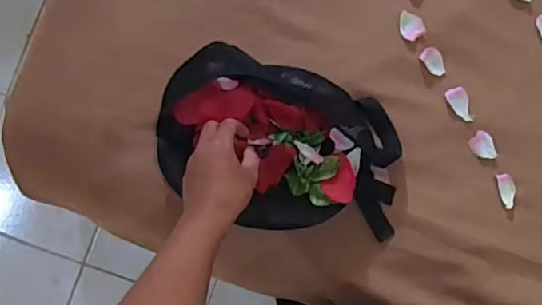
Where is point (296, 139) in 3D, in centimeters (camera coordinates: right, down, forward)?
(3.2, -1.6, 68.2)

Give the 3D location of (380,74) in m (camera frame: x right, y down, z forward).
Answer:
(0.143, -0.101, 0.718)

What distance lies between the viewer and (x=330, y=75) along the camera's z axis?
719mm

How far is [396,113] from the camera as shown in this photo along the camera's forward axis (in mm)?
714

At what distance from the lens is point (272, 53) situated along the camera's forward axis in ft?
2.38

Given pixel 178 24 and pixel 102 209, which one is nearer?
pixel 178 24

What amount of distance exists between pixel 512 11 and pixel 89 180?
0.62 metres

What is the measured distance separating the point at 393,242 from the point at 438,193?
0.09m

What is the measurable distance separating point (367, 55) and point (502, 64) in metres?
0.18

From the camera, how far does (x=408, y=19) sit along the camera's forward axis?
712mm

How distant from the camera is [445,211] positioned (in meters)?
0.72

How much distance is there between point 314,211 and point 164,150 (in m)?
0.20

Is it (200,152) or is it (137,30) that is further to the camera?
(137,30)

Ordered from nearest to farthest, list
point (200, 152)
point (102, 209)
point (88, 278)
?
point (200, 152) → point (102, 209) → point (88, 278)

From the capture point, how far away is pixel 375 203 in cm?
70.9

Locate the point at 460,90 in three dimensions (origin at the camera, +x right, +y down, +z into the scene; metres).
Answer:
(0.245, -0.080, 0.712)

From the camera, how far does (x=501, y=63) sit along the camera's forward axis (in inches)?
28.38

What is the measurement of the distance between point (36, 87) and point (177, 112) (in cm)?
18.7

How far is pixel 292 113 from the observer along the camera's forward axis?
2.197 feet

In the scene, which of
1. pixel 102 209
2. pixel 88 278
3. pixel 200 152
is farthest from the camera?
pixel 88 278

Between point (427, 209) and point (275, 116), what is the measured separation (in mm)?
237

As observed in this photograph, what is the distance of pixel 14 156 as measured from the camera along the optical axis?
2.517 feet

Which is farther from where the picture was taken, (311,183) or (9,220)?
(9,220)
